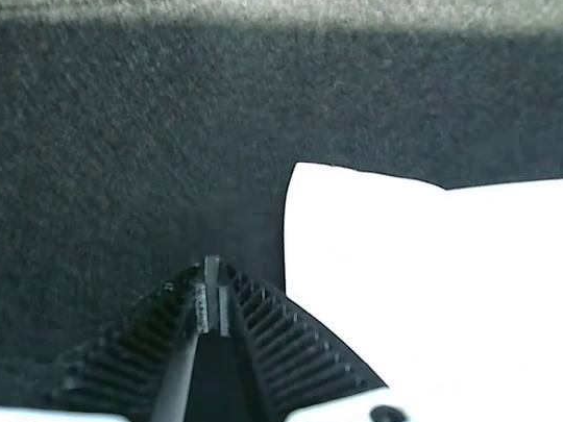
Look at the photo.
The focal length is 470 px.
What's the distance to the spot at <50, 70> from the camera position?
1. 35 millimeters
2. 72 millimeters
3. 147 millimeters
3
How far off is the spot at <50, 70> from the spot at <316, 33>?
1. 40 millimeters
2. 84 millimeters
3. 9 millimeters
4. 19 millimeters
2
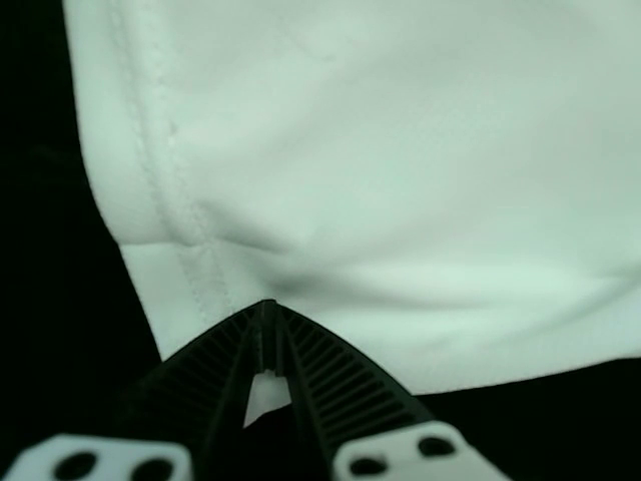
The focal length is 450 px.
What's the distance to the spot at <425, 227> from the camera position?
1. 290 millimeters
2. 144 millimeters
2
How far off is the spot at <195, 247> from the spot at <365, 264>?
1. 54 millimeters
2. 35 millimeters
1
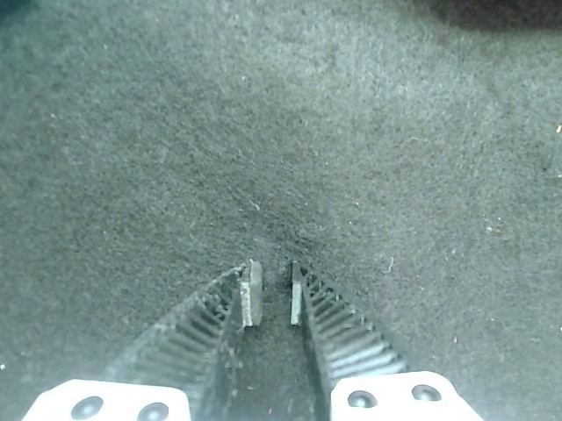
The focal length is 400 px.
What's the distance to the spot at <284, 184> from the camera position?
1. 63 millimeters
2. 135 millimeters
2
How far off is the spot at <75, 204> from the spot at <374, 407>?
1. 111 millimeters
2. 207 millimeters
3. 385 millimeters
1
